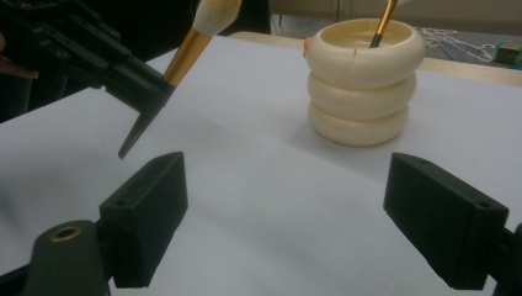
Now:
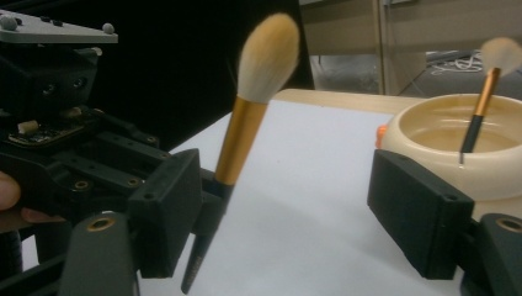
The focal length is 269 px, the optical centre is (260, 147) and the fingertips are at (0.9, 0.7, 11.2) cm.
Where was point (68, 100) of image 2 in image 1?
out of view
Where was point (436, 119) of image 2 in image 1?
[352, 40]
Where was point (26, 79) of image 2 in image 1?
out of view
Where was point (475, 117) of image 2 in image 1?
[376, 36]
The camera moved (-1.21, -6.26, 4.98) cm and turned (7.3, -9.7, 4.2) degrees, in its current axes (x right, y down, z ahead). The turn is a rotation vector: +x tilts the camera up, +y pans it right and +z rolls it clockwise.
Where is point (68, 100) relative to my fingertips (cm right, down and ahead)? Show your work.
In image 1: out of view, so can't triangulate
Estimated depth ≈ 15.8 cm
Right of the camera ≈ -11.5 cm
Down from the camera ≈ -2.8 cm
From the fingertips = (right, down, depth) − fingertips = (-11.5, -2.8, 15.8) − (0.9, 0.7, 11.2) = (-12.4, -3.5, 4.6) cm
Between the fingers? no
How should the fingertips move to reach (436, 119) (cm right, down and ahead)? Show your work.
In image 1: (352, 40)
Lens distortion: small
With the camera's turn undone = (352, 40) rotated by (-7.3, 9.7, -4.2) degrees = (394, 64)
Parallax in y = 64 − 119 = -55 px
Pixels from centre = 64 − 147 = -83 px
Depth = (focal length × move down − pixels from centre × move ahead) ÷ parallax = (269 × (-6.26) − (-83) × 4.98) ÷ (-55) = (-1683.94 − (-413.34)) ÷ (-55) = -1270.6 ÷ (-55) = 23.1 cm
Right of the camera = (x − centre x) × depth ÷ focal length = (436 − 260) × 23.1 ÷ 269 = 15.1 cm
Down from the camera = (y − centre y) × depth ÷ focal length = (119 − 147) × 23.1 ÷ 269 = -2.4 cm
From the fingertips = (right, down, depth) − fingertips = (15.1, -2.4, 23.1) − (0.9, 0.7, 11.2) = (14.2, -3.1, 11.9) cm
Between the fingers? no
